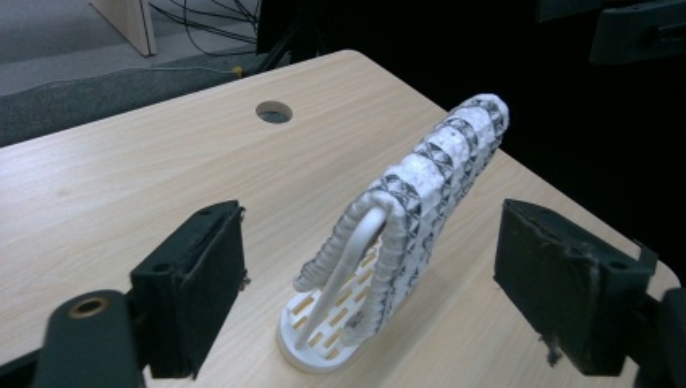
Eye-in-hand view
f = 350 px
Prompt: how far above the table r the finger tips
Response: 21.2 centimetres

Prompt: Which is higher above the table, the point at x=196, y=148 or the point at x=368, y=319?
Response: the point at x=368, y=319

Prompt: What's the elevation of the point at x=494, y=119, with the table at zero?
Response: 19.4 centimetres

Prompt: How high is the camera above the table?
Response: 29.8 centimetres

